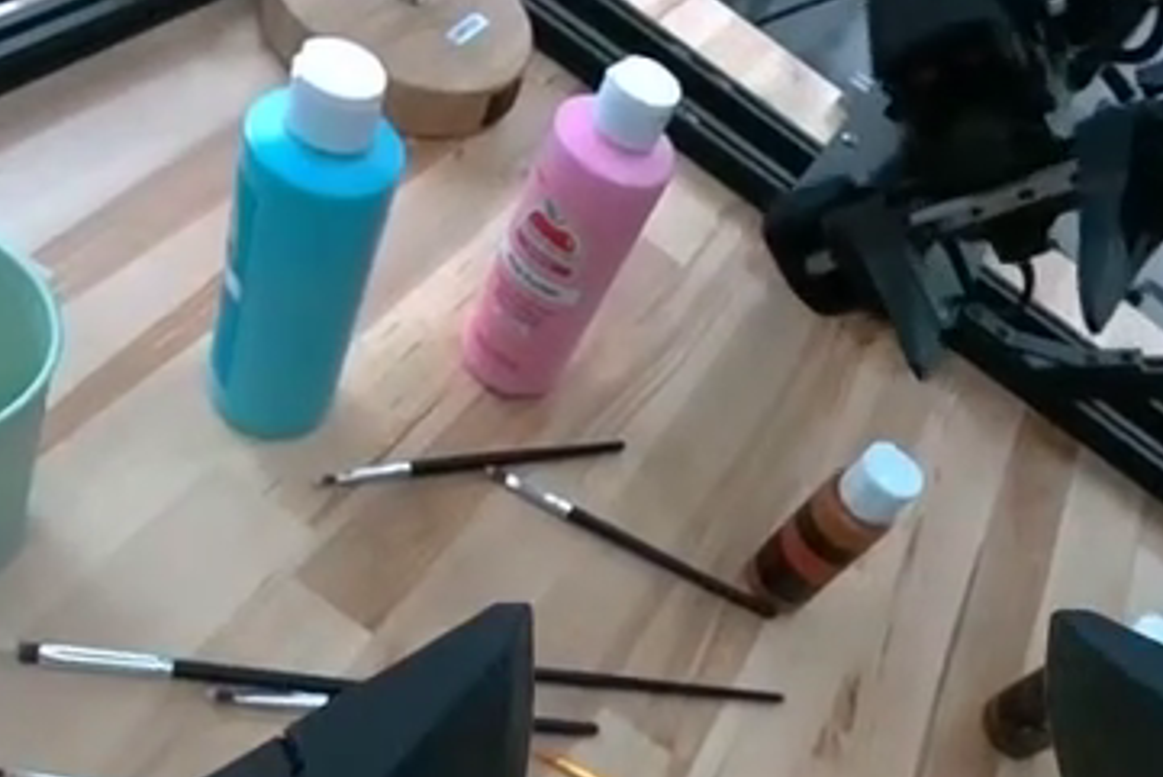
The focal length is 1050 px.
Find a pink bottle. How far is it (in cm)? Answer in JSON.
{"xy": [607, 162], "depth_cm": 38.6}
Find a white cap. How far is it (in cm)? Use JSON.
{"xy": [642, 91], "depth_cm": 37.6}
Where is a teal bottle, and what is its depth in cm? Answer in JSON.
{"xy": [320, 166], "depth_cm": 32.2}
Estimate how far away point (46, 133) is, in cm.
44.9
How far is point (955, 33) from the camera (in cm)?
36.7
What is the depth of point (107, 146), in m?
0.460
